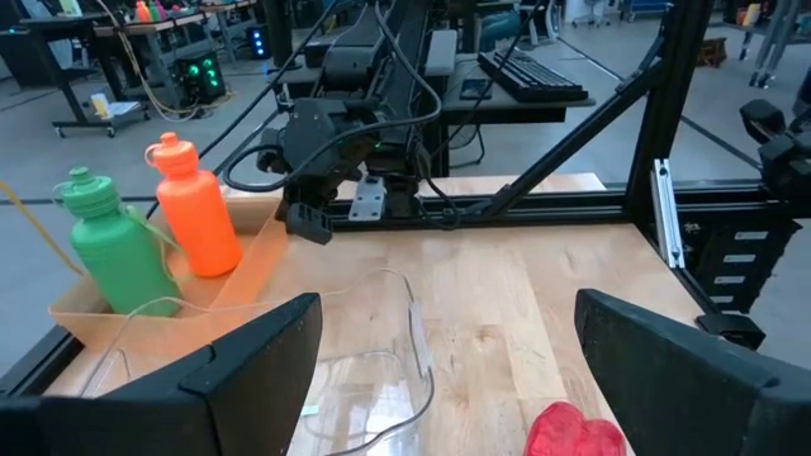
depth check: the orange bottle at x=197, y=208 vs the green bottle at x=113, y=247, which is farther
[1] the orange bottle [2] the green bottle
1
